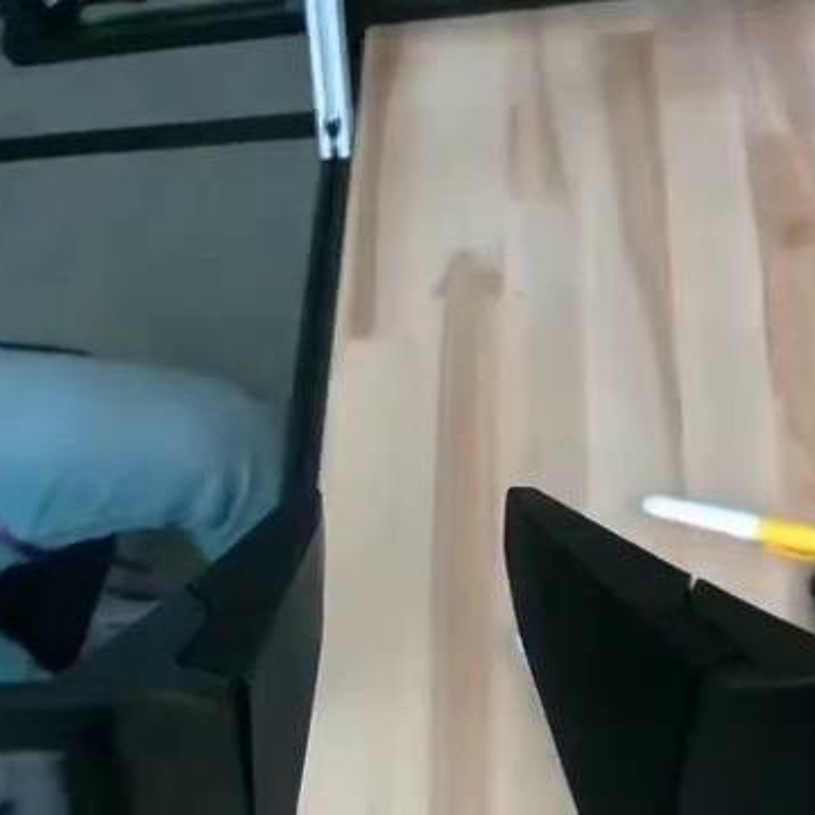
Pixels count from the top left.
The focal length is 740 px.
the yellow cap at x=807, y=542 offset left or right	right 19.1 centimeters
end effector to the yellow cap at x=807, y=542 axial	19.1 centimeters
